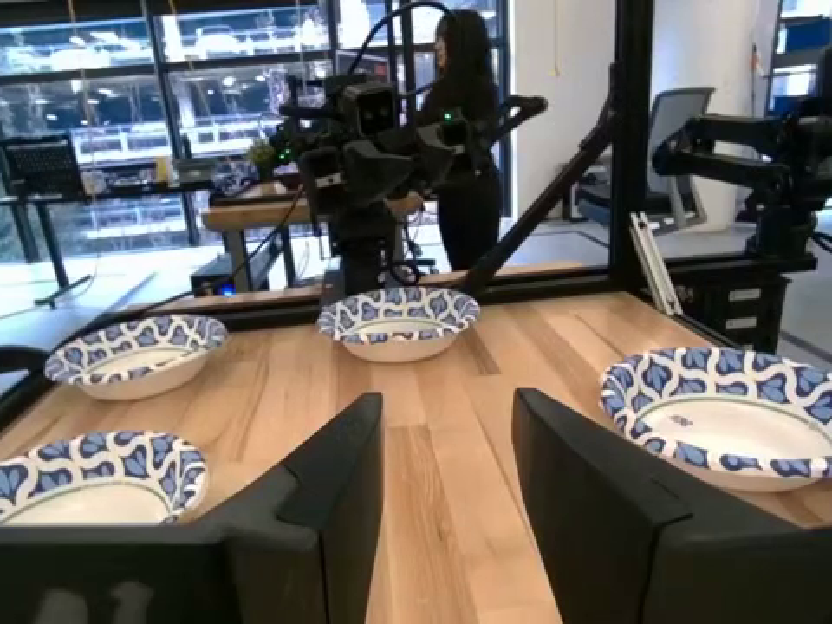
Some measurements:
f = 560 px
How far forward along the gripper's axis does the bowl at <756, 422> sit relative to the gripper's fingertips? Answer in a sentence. Ignoring sideways offset, the bowl at <756, 422> is ahead of the fingertips along the gripper's axis by 28.6cm.
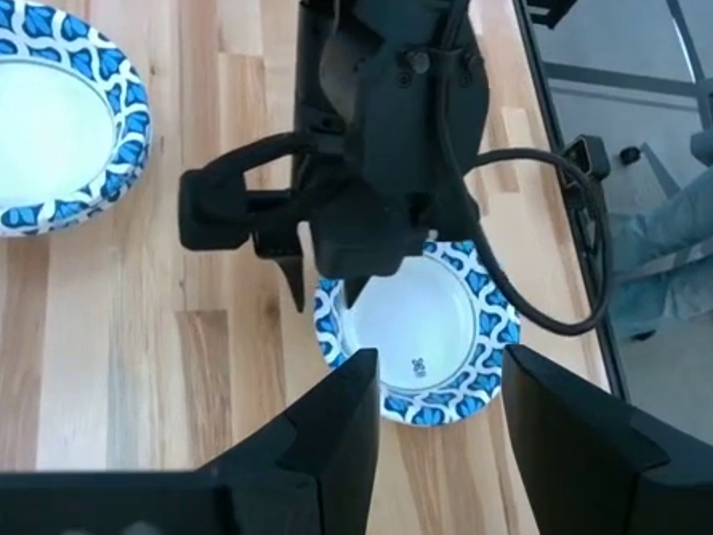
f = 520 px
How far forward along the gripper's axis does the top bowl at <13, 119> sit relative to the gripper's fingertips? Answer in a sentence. Ignoring sideways offset, the top bowl at <13, 119> is ahead of the fingertips along the gripper's axis by 32.4cm.
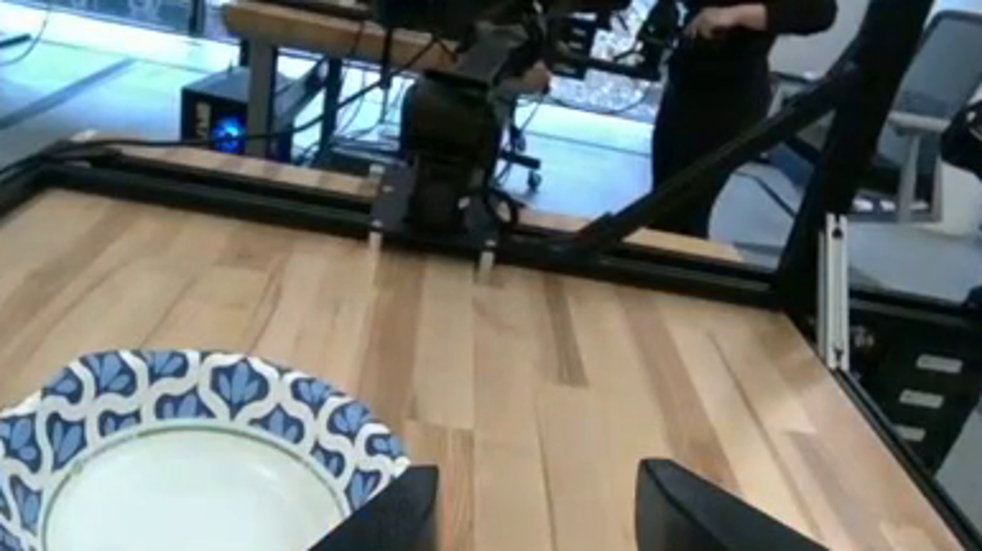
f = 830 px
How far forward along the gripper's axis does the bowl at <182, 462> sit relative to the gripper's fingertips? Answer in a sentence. Ignoring sideways offset, the bowl at <182, 462> is ahead of the fingertips along the gripper's axis by 25.6cm.
